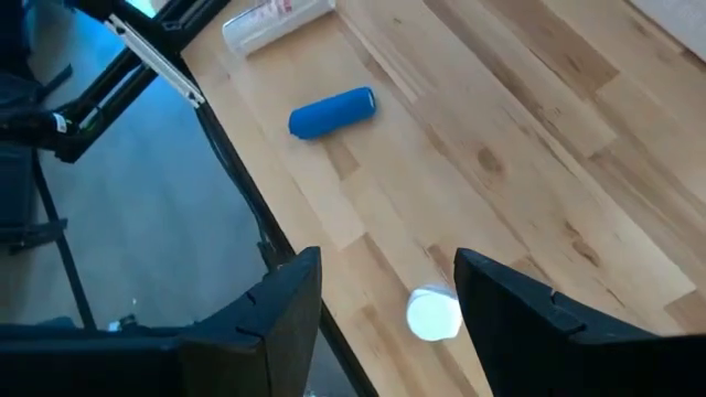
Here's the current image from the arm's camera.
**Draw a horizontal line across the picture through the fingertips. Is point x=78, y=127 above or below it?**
In the picture, point x=78, y=127 is above the fingertips.

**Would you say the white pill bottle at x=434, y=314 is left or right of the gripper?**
Hmm, right.

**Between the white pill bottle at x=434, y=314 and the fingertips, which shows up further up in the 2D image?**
In the 2D image, the fingertips appear further up.

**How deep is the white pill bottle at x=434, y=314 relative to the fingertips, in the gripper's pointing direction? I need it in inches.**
Approx. 6.3 in.

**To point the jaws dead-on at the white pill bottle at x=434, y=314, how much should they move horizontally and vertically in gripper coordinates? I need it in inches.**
Move 2.2 in right and 5.8 in down.

